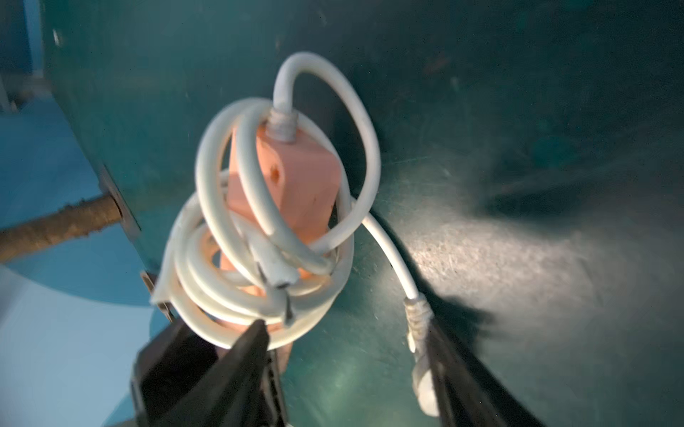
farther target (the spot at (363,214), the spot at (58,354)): spot at (58,354)
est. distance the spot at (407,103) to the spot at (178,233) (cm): 12
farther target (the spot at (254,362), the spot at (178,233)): spot at (178,233)
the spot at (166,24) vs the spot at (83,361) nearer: spot at (166,24)
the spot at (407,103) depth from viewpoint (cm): 11
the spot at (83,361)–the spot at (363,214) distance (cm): 84
